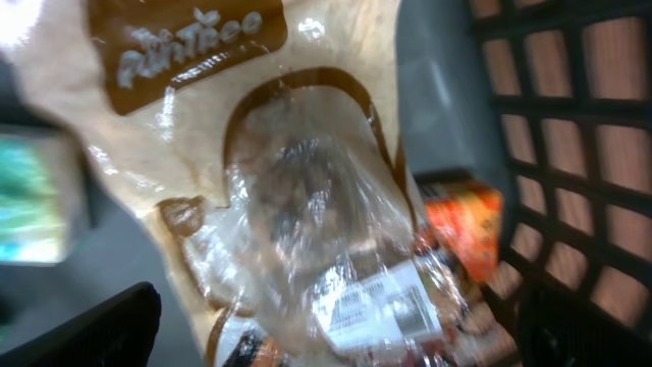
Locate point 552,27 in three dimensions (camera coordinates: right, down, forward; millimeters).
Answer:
(76, -53, 110)

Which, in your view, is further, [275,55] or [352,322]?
[352,322]

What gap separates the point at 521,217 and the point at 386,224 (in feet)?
0.293

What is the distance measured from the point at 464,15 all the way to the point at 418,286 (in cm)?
11.9

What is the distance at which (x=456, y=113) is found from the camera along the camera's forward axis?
0.169m

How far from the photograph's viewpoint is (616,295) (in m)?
0.134

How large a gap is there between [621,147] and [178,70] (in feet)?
0.501

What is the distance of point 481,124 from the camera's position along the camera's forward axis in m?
0.168

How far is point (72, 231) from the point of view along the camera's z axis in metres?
0.141

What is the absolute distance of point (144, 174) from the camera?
13.5 cm

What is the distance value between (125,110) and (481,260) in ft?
0.557

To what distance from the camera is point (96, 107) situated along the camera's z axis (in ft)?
0.393

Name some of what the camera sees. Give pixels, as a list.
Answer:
- snack bag (295, 184)

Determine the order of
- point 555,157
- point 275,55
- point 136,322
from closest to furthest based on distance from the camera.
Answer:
point 136,322 < point 275,55 < point 555,157

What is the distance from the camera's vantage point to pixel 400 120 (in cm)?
16.8

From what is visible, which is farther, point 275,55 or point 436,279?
point 436,279

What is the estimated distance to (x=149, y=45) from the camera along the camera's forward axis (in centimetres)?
11.1

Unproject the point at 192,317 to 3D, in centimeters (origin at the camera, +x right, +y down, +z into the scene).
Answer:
(-7.0, 6.9, 17.1)
